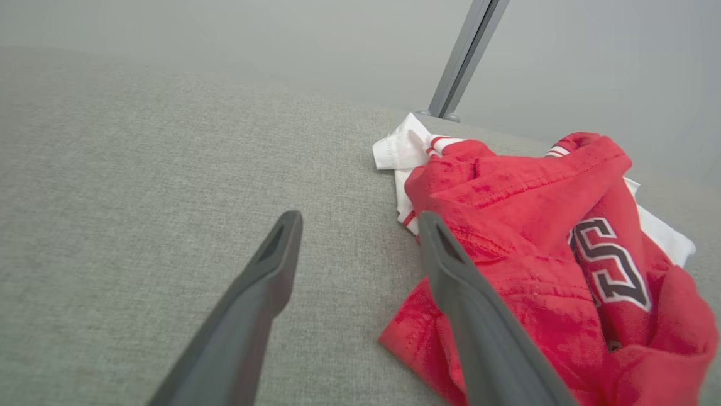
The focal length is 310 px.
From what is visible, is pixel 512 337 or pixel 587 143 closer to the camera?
pixel 512 337

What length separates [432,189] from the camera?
165 millimetres

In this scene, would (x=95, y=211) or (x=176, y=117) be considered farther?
(x=176, y=117)

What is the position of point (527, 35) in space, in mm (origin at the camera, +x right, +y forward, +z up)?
(314, 558, 314)

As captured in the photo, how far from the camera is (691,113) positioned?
63.9 centimetres

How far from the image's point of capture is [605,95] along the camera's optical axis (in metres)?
0.630

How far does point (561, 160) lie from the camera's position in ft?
0.648

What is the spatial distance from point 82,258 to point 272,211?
92 mm

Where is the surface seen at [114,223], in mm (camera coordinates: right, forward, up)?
(-128, 161, -11)

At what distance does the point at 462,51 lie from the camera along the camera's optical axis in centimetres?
57.6

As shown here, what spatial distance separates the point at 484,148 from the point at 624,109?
691 millimetres

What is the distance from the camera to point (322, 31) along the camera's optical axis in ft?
1.809

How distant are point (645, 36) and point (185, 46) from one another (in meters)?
0.874

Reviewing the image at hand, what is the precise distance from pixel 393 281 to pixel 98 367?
13.2 cm

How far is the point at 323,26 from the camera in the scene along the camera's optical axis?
547 mm

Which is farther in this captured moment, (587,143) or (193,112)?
(193,112)

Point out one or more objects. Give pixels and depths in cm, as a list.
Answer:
- garment (535, 252): 13.9 cm

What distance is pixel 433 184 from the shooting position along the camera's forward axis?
0.544 ft
